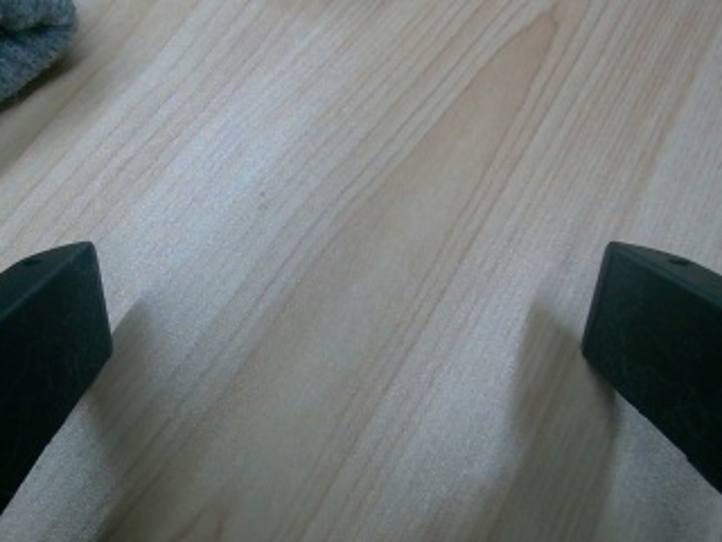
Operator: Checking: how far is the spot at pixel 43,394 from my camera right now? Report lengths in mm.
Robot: 62 mm
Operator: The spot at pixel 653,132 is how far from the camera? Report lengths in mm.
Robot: 124 mm
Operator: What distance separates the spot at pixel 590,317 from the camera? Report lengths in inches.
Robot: 3.6 in
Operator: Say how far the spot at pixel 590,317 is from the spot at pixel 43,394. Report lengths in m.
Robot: 0.090 m
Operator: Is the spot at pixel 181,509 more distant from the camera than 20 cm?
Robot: no
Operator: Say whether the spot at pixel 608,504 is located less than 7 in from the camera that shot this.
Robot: yes
